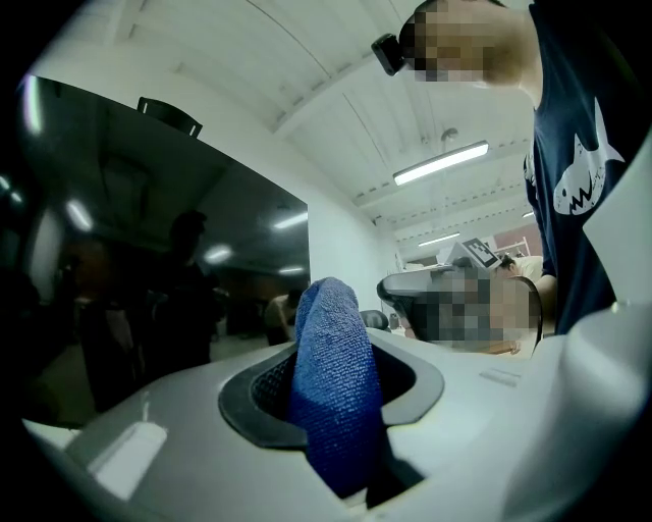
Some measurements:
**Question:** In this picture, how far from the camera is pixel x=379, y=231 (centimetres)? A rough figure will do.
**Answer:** Roughly 345 centimetres

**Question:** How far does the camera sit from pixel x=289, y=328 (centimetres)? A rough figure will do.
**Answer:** Roughly 47 centimetres

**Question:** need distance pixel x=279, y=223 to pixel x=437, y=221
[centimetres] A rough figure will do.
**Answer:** Roughly 400 centimetres

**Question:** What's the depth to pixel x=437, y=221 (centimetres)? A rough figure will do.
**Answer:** Roughly 326 centimetres

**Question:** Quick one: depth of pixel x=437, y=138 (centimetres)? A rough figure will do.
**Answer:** Roughly 132 centimetres

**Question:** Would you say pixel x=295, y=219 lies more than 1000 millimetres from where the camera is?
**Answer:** Nope

